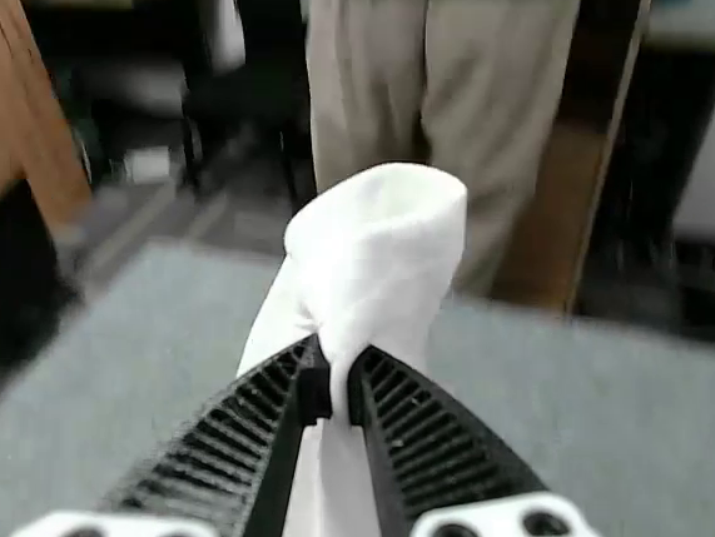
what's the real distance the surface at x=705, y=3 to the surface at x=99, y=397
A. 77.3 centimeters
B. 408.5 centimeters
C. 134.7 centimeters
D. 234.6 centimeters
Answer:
C. 134.7 centimeters
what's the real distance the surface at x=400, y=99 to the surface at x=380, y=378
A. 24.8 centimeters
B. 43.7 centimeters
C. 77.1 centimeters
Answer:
C. 77.1 centimeters
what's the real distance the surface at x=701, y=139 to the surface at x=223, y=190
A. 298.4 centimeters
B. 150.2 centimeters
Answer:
B. 150.2 centimeters
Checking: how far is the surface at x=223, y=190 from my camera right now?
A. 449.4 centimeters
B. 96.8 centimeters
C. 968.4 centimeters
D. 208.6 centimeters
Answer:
D. 208.6 centimeters
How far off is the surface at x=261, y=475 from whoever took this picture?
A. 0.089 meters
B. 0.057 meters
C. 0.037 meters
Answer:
A. 0.089 meters
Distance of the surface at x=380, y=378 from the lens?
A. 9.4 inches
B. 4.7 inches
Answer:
B. 4.7 inches
